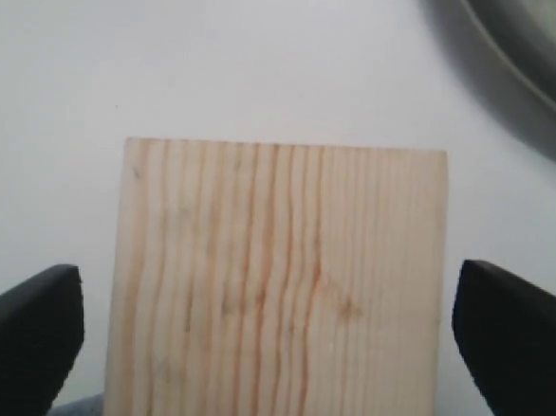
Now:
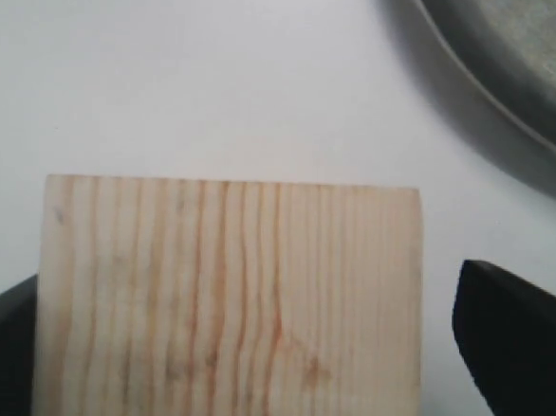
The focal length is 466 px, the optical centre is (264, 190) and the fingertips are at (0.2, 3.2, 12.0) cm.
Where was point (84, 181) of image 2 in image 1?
[158, 143]
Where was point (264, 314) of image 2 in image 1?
[307, 260]
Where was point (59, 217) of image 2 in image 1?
[136, 174]
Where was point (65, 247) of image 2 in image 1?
[141, 200]
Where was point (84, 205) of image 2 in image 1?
[157, 164]
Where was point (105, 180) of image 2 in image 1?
[175, 143]
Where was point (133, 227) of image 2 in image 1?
[197, 183]
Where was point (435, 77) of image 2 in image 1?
[467, 56]
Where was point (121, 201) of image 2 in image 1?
[188, 161]
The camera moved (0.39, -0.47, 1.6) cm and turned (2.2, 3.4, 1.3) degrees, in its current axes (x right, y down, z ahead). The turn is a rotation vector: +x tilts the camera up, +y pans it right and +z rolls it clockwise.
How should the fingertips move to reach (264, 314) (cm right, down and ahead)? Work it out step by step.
Match in image 1: (307, 260)
Lens distortion: small
With the camera's turn undone = (307, 260) rotated by (-2.2, -3.4, -1.3) degrees = (281, 277)
Shift in y = 277 − 314 = -37 px
Pixels from centre = 277 − 190 = 87 px
Depth = (focal length × move down − pixels from centre × move ahead) ÷ shift = (466 × (-0.47) − 87 × 1.6) ÷ (-37) = (-219.02 − 139.2) ÷ (-37) = -358.22 ÷ (-37) = 9.7 cm
Right of the camera = (x − centre x) × depth ÷ focal length = (264 − 264) × 9.7 ÷ 466 = 0.0 cm
Down from the camera = (y − centre y) × depth ÷ focal length = (314 − 190) × 9.7 ÷ 466 = 2.6 cm
From the fingertips = (right, down, depth) − fingertips = (0.0, 2.6, 9.7) − (0.2, 3.2, 12.0) = (-0.2, -0.6, -2.3) cm
Between the fingers? maybe
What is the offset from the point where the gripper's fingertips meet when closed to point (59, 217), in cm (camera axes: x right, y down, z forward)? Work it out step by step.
Match in image 1: (136, 174)
Lens distortion: small
With the camera's turn undone = (136, 174) rotated by (-2.2, -3.4, -1.3) degrees = (106, 195)
Shift in x = 106 − 59 = 47 px
Pixels from centre = 106 − 264 = -158 px
Depth = (focal length × move right − pixels from centre × move ahead) ÷ shift = (466 × 0.39 − (-158) × 1.6) ÷ 47 = (181.74 − (-252.8)) ÷ 47 = 434.54 ÷ 47 = 9.2 cm
Right of the camera = (x − centre x) × depth ÷ focal length = (59 − 264) × 9.2 ÷ 466 = -4.0 cm
Down from the camera = (y − centre y) × depth ÷ focal length = (217 − 190) × 9.2 ÷ 466 = 0.5 cm
From the fingertips = (right, down, depth) − fingertips = (-4.0, 0.5, 9.2) − (0.2, 3.2, 12.0) = (-4.2, -2.7, -2.8) cm
Between the fingers? no
